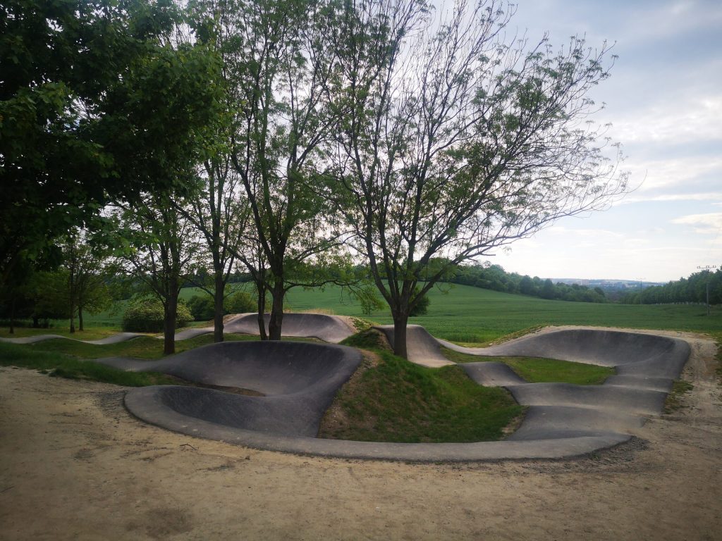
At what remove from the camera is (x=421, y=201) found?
58.7 ft

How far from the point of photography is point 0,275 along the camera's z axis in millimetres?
6309

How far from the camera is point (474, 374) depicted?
18.0 m

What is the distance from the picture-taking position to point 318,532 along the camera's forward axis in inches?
158

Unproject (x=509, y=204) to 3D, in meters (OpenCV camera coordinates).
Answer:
(6.12, -2.72, 17.53)

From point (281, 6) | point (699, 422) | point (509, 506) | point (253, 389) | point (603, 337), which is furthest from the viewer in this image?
point (603, 337)

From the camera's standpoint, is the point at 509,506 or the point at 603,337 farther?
the point at 603,337

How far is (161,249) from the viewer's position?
70.6 feet

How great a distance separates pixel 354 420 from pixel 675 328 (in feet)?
113

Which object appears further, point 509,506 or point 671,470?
point 671,470

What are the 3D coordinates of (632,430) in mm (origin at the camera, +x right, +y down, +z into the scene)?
(5967, 3521, 9336)

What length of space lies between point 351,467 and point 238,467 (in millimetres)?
1524

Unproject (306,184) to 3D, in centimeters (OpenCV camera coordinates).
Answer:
(-234, -368, 1825)

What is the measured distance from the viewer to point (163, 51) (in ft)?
22.9

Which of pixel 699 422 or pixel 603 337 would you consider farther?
pixel 603 337

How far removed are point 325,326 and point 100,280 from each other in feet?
63.8

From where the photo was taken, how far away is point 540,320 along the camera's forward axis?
173ft

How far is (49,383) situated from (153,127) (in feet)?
25.6

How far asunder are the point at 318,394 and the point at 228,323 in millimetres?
25925

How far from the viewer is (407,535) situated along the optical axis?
405 centimetres

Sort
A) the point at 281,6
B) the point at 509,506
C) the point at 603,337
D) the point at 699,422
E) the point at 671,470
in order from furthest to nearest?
the point at 603,337, the point at 281,6, the point at 699,422, the point at 671,470, the point at 509,506

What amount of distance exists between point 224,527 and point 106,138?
6.03 meters

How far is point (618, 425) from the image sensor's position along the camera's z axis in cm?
986
